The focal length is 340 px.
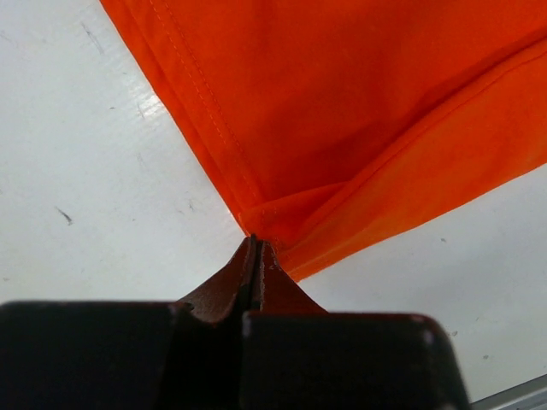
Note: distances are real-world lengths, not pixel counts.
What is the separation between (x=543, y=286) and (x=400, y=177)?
14.4 cm

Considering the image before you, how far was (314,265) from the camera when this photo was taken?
0.218 metres

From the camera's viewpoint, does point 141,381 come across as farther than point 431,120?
No

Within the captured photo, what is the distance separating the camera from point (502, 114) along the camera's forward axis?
0.185 m

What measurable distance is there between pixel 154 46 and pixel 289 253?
0.134m

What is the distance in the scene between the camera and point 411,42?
0.173m

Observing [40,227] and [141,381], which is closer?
[141,381]

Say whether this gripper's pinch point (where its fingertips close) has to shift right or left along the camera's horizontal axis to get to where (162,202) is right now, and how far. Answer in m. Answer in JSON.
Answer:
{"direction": "left", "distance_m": 0.061}

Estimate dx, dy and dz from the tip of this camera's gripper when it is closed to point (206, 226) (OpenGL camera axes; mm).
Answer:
(-36, 5, -63)

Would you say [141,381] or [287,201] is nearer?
[141,381]

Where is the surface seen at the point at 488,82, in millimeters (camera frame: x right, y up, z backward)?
(117, 68, -179)

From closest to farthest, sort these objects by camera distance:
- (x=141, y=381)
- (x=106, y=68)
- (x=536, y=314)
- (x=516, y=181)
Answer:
(x=141, y=381)
(x=106, y=68)
(x=516, y=181)
(x=536, y=314)

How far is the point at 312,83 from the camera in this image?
178 millimetres

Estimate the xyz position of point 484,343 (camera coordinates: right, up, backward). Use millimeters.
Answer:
(164, -106, -255)

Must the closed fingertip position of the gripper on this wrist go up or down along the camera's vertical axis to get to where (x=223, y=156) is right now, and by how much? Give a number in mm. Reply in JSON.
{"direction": "up", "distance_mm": 47}

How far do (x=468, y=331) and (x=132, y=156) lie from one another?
10.52 inches

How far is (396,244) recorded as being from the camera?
0.219m

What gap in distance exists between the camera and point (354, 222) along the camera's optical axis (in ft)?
0.665

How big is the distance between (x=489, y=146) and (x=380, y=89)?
73 millimetres

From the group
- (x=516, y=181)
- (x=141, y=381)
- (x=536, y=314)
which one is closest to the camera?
(x=141, y=381)

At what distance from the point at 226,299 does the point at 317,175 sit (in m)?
0.132

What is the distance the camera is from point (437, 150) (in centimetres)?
19.1

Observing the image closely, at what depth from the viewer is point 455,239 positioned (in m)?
0.219

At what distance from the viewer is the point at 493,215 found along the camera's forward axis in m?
0.212

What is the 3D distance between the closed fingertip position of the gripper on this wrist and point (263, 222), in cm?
5.2

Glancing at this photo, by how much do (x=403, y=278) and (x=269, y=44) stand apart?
172 mm

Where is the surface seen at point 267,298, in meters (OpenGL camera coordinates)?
(-0.001, -0.022, -0.082)
